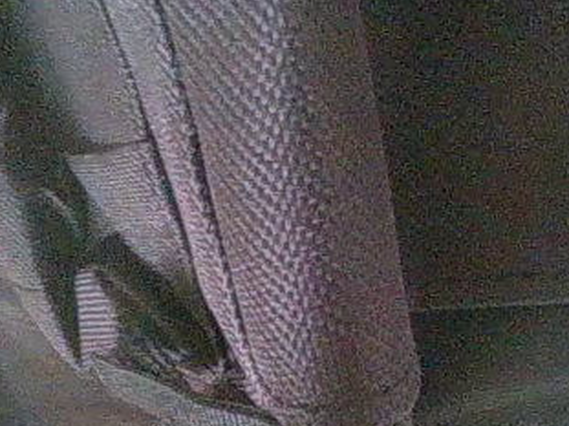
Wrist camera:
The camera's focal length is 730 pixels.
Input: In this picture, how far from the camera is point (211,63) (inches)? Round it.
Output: 3
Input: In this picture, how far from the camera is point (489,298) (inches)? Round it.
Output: 4
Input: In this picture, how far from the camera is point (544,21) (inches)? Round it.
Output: 4
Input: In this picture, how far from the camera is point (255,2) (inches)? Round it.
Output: 3
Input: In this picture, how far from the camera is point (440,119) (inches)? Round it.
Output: 4
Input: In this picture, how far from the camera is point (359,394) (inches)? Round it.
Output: 3
